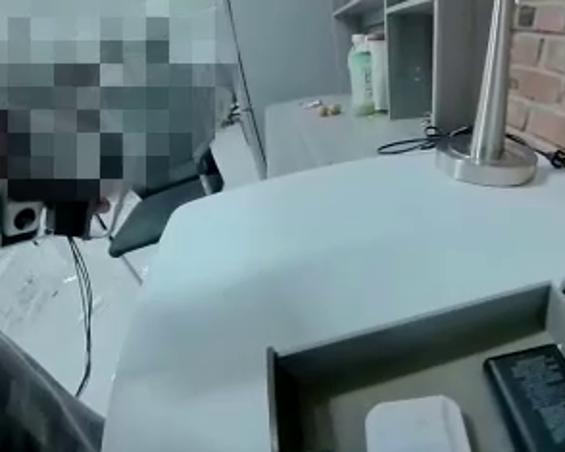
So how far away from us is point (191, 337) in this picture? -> Roughly 23.5 centimeters from the viewpoint.
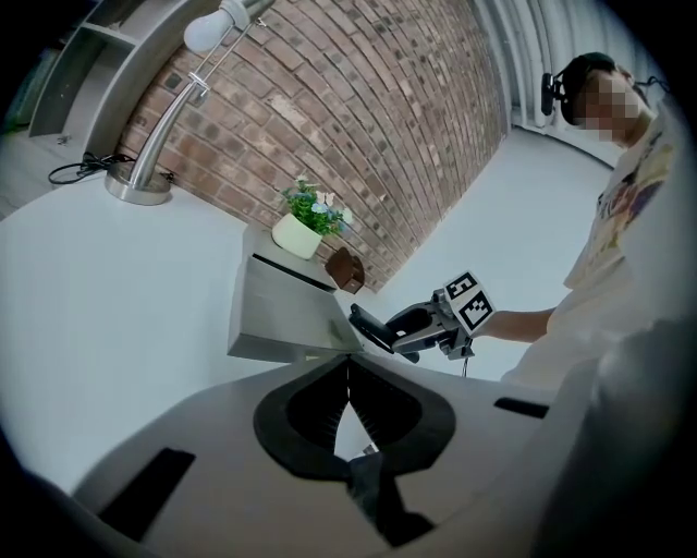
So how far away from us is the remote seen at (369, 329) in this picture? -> Roughly 26.3 centimeters from the viewpoint.
